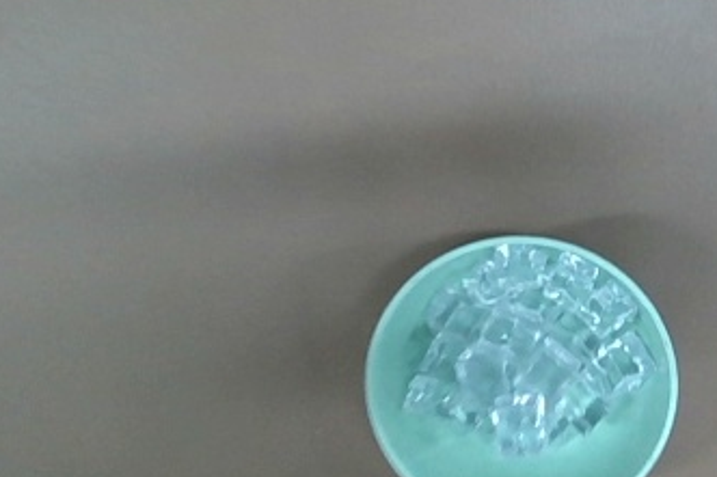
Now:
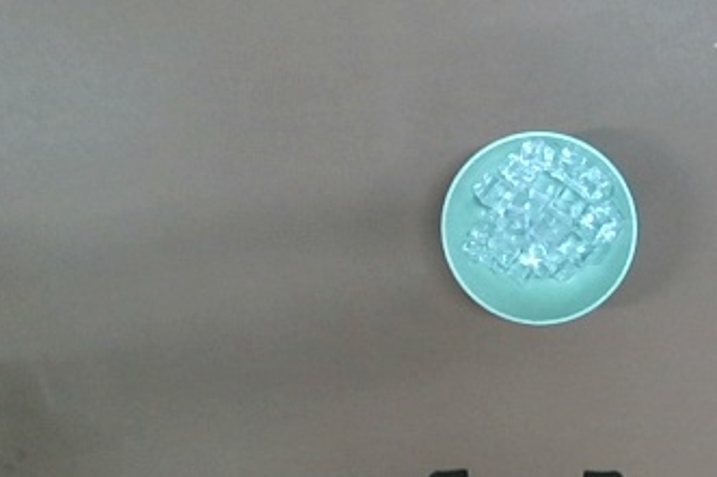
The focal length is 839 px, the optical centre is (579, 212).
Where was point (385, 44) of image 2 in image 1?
[285, 84]
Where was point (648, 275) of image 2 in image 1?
[689, 432]
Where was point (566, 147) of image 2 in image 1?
[565, 255]
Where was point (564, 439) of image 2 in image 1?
out of view
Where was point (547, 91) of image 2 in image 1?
[537, 159]
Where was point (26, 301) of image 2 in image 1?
out of view
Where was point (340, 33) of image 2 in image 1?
[214, 67]
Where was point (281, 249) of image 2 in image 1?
[136, 390]
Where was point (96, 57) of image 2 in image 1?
out of view
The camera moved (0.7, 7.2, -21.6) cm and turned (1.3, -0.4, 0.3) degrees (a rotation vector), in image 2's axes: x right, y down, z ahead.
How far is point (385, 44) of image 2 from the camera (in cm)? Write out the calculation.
In image 1: (285, 84)
Lens distortion: small
Without the rotation = (285, 84) rotated by (-1.3, 0.4, -0.3) degrees = (292, 105)
Disparity in x = 292 - 385 = -93 px
Pixels from centre = 292 - 579 = -287 px
Depth = (focal length * move right - pixels from centre * move ahead) / disparity = (839 * 0.7 - (-287) * (-21.6)) / (-93) = (587.3 - 6199.2) / (-93) = -5611.9 / (-93) = 60.3 cm
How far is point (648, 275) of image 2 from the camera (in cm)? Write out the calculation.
In image 1: (689, 432)
Lens distortion: small
Without the rotation = (689, 432) rotated by (-1.3, 0.4, -0.3) degrees = (697, 452)
Disparity in y = 452 - 275 = 177 px
Pixels from centre = 452 - 212 = 240 px
Depth = (focal length * move down - pixels from centre * move ahead) / disparity = (839 * 7.2 - 240 * (-21.6)) / 177 = (6040.8 - (-5184)) / 177 = 11224.8 / 177 = 63.4 cm
